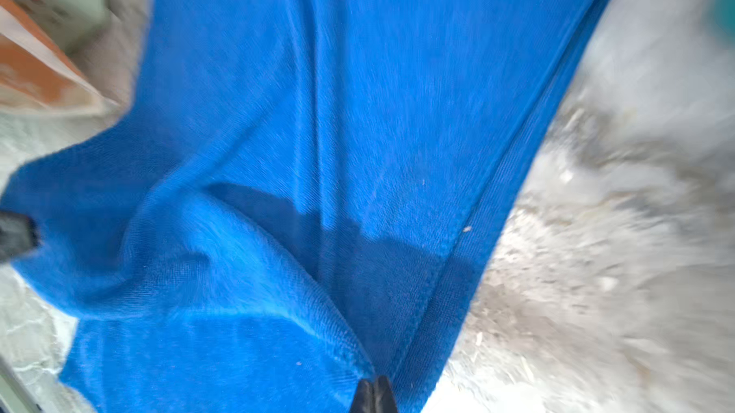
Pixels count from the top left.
gripper move toward the blue towel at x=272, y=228: left by 54 millimeters; up by 22 millimeters; forward by 78 millimeters
